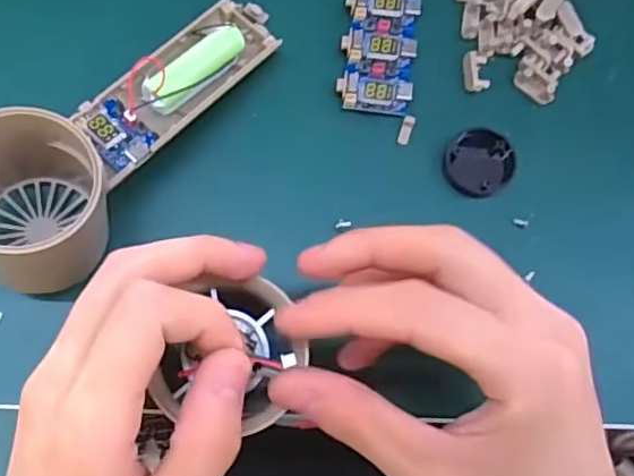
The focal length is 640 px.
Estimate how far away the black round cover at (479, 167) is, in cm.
28.3
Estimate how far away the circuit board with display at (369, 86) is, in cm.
28.5
